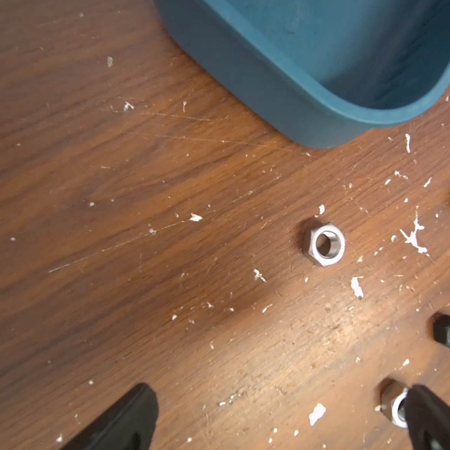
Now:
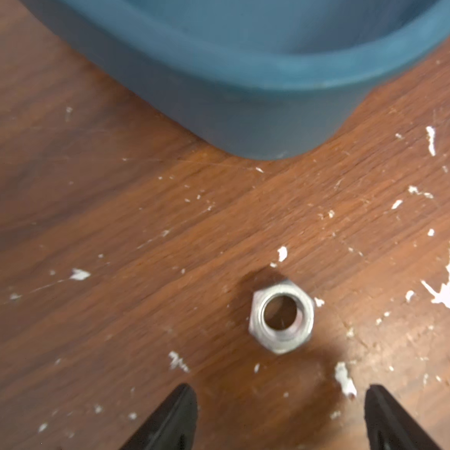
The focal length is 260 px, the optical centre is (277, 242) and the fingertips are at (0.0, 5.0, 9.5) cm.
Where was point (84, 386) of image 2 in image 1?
[200, 290]
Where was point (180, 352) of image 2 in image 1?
[260, 270]
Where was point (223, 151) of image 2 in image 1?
[290, 141]
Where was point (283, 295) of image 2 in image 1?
[327, 232]
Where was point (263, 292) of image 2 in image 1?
[315, 230]
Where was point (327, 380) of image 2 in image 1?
[346, 287]
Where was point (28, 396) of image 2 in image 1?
[164, 297]
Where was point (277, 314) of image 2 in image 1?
[322, 244]
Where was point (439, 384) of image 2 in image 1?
[407, 291]
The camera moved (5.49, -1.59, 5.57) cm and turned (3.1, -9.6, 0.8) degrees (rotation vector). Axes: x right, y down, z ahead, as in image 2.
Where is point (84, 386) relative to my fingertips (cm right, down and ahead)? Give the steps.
Same point in image 1: (200, 290)
Lens distortion: small
With the camera's turn undone = (200, 290) rotated by (-3.1, 9.6, -0.8) degrees = (246, 304)
Parallax in x = 246 - 84 = 162 px
Pixels from centre = 246 - 277 = -31 px
Depth = (focal length × move right - pixels from centre × move ahead) / parallax = (260 × 5.49 - (-31) × 5.57) / 162 = (1427.4 - (-172.67)) / 162 = 1600.07 / 162 = 9.9 cm
Right of the camera ≈ -7.4 cm
Down from the camera ≈ 5.1 cm
Offset = (right, down, depth) - fingertips = (-7.4, 5.1, 9.9) - (0.0, 5.0, 9.5) = (-7.4, 0.1, 0.4) cm
Would closing now pinch that exact spot? no
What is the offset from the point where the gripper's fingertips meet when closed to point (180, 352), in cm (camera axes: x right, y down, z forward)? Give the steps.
Same point in image 1: (260, 270)
Lens distortion: small
With the camera's turn undone = (260, 270) rotated by (-3.1, 9.6, -0.8) degrees = (304, 284)
Parallax in x = 304 - 180 = 124 px
Pixels from centre = 304 - 277 = 27 px
Depth = (focal length × move right - pixels from centre × move ahead) / parallax = (260 × 5.49 - 27 × 5.57) / 124 = (1427.4 - 150.39) / 124 = 1277.01 / 124 = 10.3 cm
Right of the camera ≈ -3.8 cm
Down from the camera ≈ 4.1 cm
Offset = (right, down, depth) - fingertips = (-3.8, 4.1, 10.3) - (0.0, 5.0, 9.5) = (-3.8, -0.9, 0.8) cm
Would closing now pinch that exact spot? maybe
